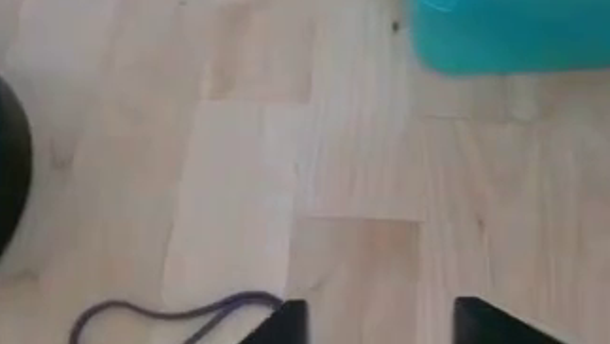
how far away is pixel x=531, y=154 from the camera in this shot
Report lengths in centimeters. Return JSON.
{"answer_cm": 23.9}
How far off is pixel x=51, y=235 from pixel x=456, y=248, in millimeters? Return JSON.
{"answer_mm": 155}
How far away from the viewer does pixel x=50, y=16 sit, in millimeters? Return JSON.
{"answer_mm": 292}
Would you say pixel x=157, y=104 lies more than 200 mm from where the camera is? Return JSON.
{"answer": true}
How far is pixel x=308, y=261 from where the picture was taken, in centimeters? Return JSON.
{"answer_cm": 22.5}
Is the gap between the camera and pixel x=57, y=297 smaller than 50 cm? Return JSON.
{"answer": true}
